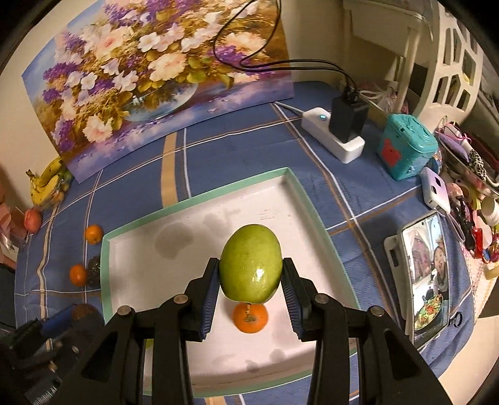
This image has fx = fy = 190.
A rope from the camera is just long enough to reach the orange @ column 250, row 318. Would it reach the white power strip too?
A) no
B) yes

A) no

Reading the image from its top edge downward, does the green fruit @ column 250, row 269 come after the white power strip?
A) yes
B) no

A) yes

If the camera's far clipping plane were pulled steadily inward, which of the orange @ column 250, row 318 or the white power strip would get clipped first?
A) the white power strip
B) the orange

A) the white power strip

